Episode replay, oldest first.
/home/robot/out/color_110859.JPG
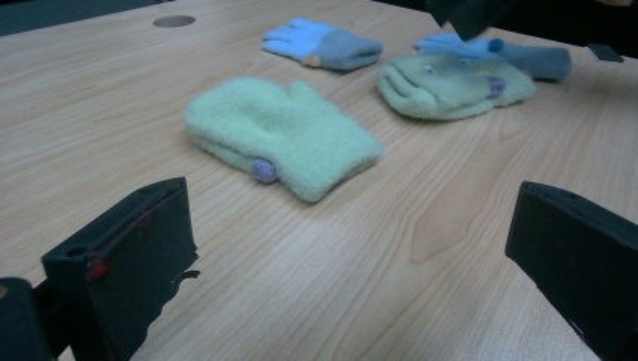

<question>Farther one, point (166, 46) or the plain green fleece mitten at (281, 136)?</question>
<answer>Point (166, 46).</answer>
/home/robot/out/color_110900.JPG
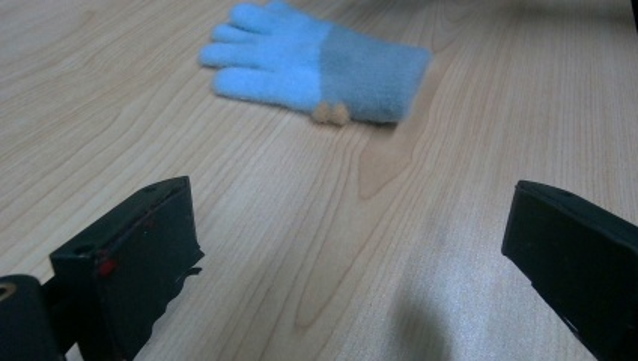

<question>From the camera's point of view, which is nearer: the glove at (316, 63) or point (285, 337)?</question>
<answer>Point (285, 337).</answer>
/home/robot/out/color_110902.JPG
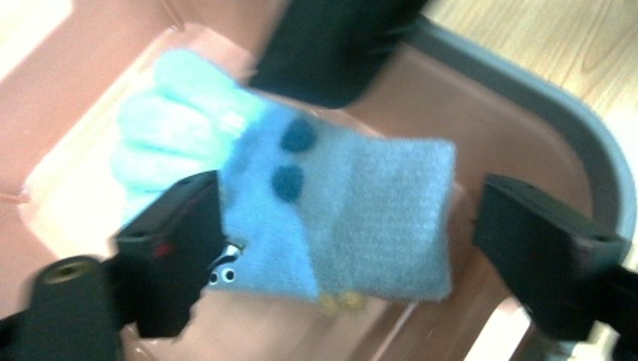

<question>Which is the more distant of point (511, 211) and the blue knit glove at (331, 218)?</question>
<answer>The blue knit glove at (331, 218).</answer>
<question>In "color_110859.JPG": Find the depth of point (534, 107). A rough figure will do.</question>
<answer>25 cm.</answer>
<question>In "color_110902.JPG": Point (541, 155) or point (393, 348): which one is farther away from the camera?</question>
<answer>Point (393, 348).</answer>
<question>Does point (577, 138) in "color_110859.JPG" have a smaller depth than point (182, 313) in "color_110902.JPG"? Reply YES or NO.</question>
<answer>NO.</answer>
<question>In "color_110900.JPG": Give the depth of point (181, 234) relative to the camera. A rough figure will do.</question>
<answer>8 cm.</answer>
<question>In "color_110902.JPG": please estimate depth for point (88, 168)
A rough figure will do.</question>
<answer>21 cm.</answer>
